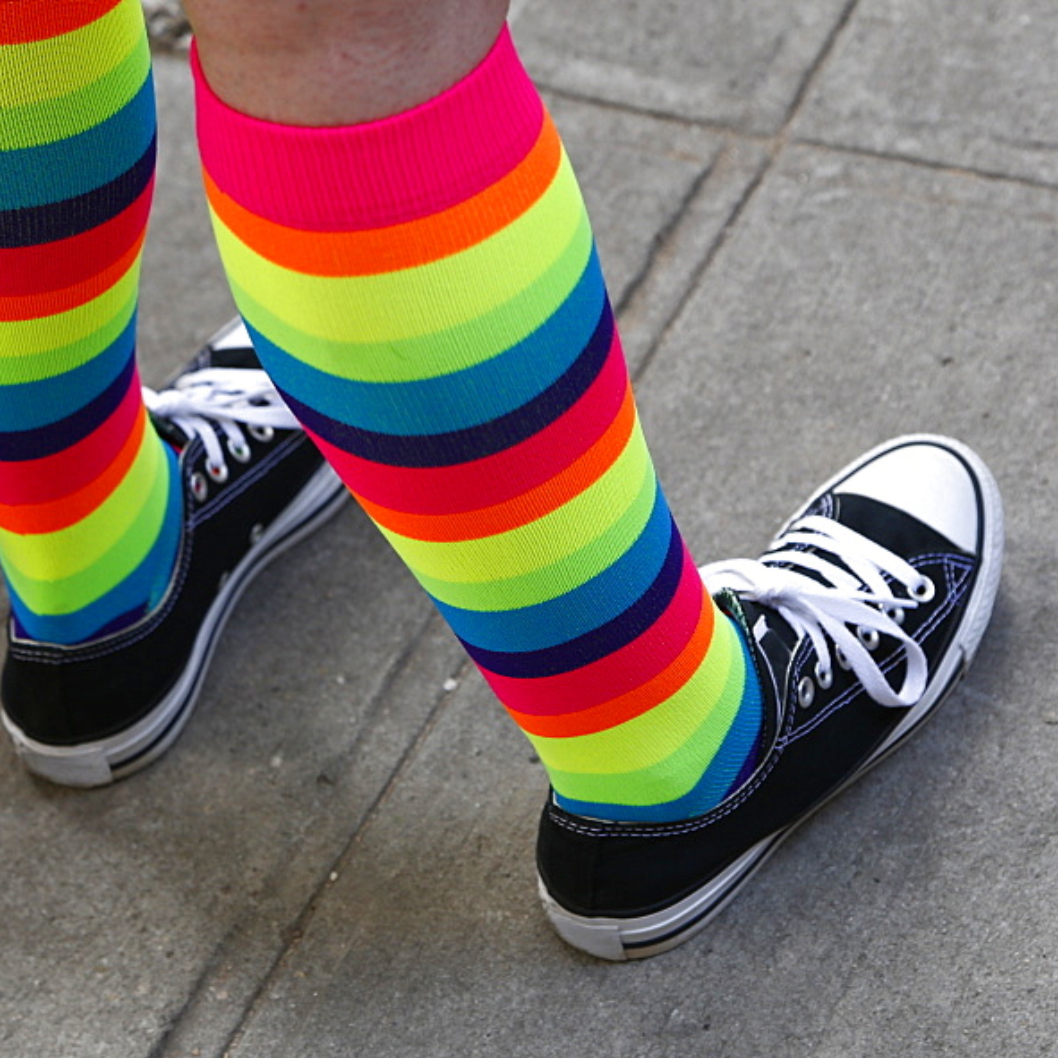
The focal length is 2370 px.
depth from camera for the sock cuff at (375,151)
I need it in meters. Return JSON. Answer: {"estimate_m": 0.747}
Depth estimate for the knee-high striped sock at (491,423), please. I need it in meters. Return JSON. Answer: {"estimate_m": 0.796}
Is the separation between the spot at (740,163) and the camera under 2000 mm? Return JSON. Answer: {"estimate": true}
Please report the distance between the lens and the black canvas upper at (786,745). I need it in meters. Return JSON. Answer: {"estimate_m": 0.995}
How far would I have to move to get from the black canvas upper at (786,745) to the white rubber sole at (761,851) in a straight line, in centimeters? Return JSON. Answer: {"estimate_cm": 5.5}
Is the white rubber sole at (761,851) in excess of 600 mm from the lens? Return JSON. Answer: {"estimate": true}
